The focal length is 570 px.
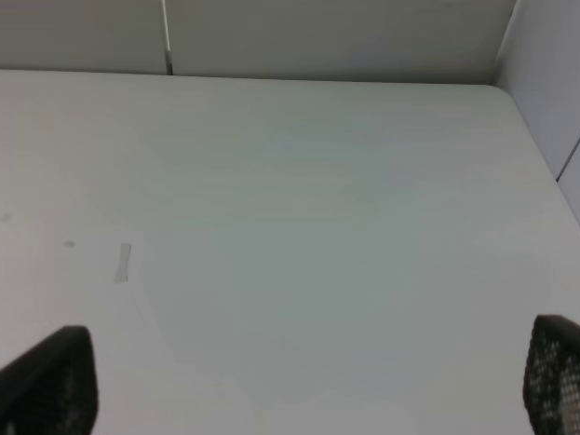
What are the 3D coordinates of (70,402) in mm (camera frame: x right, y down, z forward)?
(-38, 32, 100)

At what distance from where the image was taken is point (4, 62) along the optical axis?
0.684m

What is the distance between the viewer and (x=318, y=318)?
44.8cm

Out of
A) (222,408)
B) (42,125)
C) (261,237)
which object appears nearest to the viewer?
(222,408)

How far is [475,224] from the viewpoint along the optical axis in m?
0.534

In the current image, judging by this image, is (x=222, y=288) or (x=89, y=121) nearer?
(x=222, y=288)

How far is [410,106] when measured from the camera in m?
0.667

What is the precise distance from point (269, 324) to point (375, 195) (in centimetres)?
18.4

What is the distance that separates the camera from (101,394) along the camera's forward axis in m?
0.392

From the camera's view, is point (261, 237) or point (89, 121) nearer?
point (261, 237)

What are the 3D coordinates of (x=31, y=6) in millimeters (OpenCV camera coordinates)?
(-288, -236, 641)

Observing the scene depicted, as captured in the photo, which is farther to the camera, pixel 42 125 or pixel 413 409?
pixel 42 125

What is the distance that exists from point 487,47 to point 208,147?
38.7 cm

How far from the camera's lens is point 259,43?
0.691 meters

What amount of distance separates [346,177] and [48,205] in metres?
0.281

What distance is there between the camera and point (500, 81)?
0.737 metres

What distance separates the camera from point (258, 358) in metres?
0.419

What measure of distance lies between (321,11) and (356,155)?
193mm

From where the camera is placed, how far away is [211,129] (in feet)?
2.019

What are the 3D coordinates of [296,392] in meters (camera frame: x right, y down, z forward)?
(0.005, 0.124, 0.402)

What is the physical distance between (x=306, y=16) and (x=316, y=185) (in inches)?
9.25

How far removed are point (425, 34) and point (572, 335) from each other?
663 mm

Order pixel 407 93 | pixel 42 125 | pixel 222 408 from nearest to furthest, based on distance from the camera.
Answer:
pixel 222 408
pixel 42 125
pixel 407 93
